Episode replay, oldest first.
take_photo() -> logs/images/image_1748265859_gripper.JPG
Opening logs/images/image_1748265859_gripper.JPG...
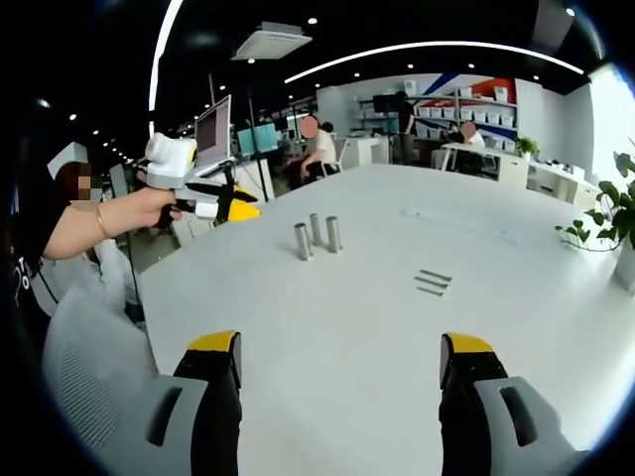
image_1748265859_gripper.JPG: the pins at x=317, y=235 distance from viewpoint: 0.42 m
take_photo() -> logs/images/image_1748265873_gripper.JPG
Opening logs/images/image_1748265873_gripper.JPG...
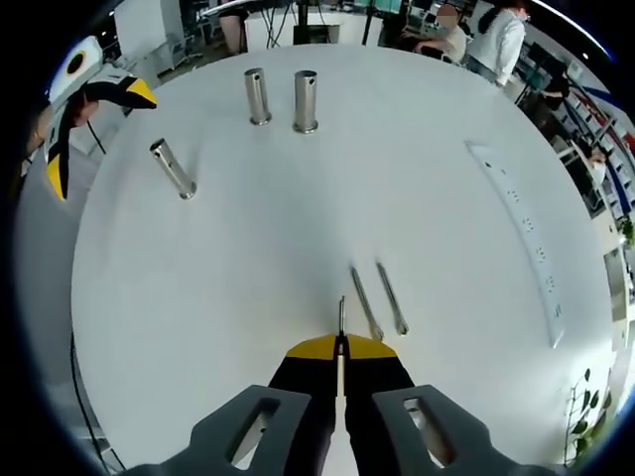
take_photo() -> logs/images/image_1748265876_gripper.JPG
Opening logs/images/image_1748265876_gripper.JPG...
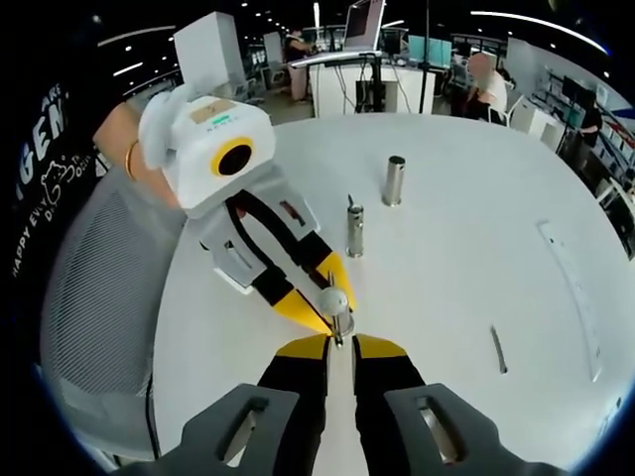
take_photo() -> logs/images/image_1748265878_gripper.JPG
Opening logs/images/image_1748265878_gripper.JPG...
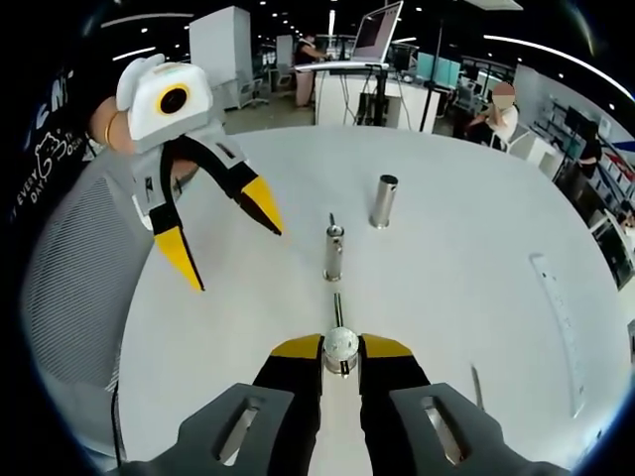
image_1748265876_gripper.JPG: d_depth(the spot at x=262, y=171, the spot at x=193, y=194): 0.04 m
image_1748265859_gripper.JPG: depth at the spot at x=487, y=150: 2.37 m
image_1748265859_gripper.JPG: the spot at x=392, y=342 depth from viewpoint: 0.21 m
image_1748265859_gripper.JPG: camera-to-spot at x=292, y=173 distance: 2.54 m
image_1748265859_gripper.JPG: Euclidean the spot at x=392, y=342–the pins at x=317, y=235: 0.26 m
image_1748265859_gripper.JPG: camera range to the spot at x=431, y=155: 3.97 m
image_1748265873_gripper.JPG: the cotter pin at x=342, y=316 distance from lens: 0.13 m
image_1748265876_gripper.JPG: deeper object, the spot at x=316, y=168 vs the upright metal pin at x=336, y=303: The spot at x=316, y=168
